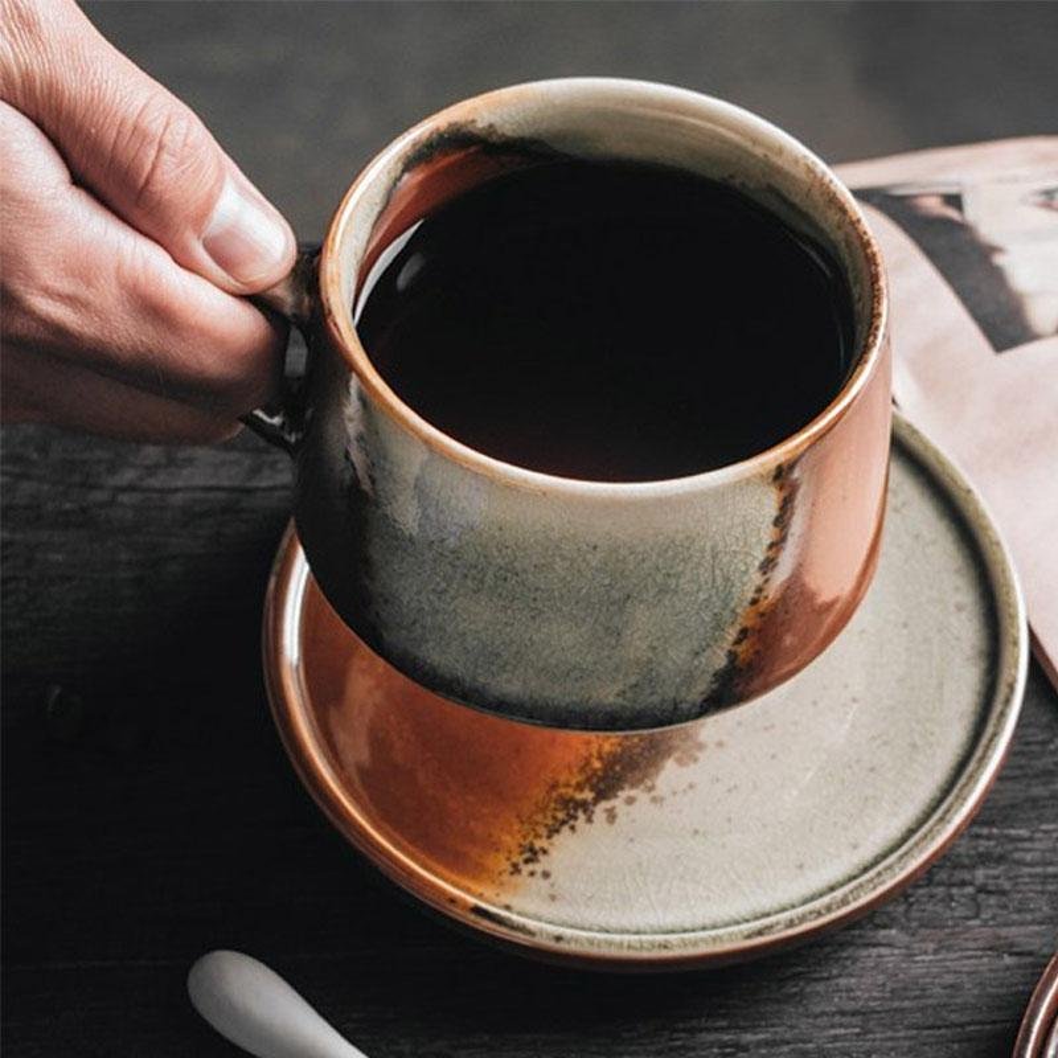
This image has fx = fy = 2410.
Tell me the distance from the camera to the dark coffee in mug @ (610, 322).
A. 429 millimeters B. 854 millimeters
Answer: A
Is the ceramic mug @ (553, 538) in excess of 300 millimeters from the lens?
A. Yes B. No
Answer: A
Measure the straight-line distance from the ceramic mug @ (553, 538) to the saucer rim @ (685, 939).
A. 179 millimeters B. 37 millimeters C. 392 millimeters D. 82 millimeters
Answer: D
